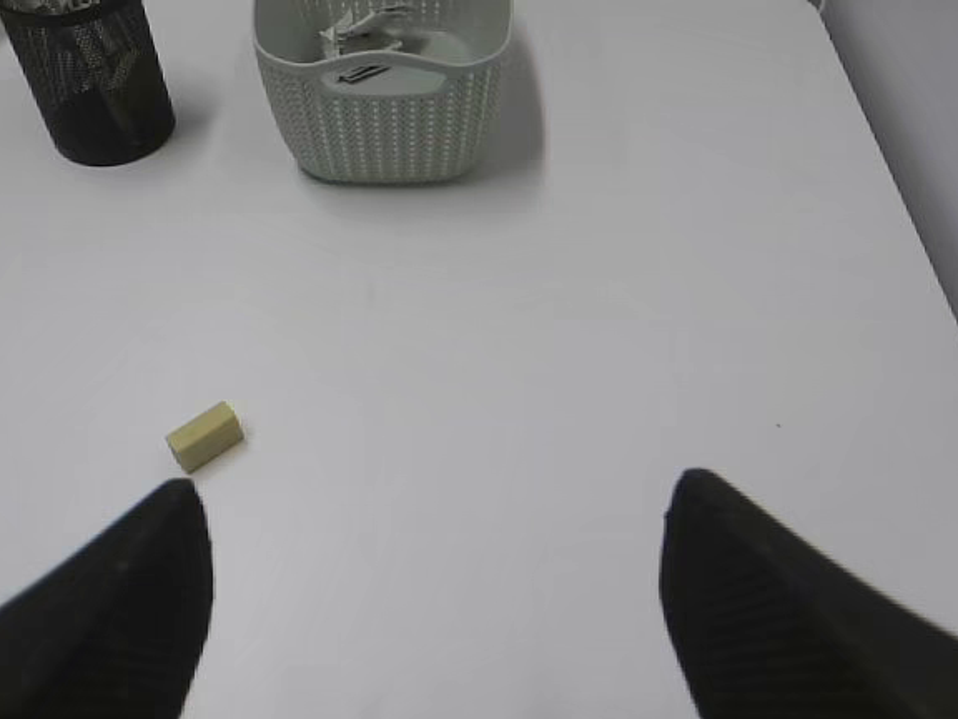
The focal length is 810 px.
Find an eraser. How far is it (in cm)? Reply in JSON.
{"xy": [203, 435], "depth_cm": 36.4}
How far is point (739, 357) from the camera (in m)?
0.426
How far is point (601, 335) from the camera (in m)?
0.433
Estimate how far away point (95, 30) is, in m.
0.454
